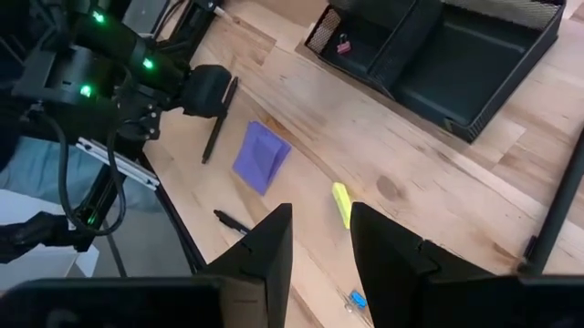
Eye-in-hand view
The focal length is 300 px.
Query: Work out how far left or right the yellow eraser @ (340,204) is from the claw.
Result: 1.4 inches right.
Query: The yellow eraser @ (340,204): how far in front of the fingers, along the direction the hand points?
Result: 7.3 inches.
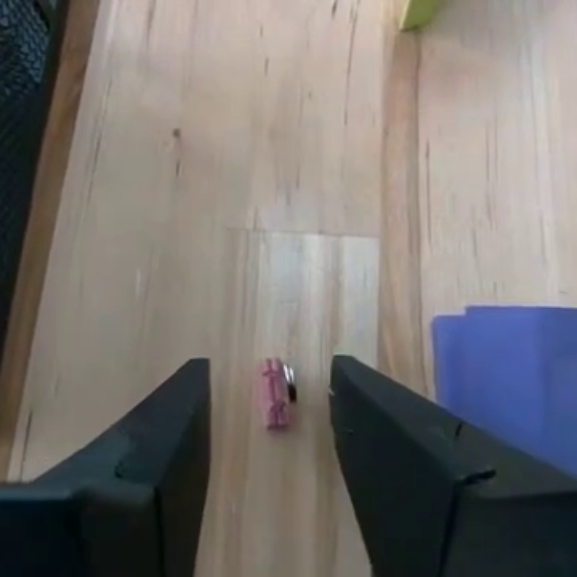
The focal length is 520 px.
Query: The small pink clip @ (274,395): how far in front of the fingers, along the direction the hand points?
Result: 0.5 inches.
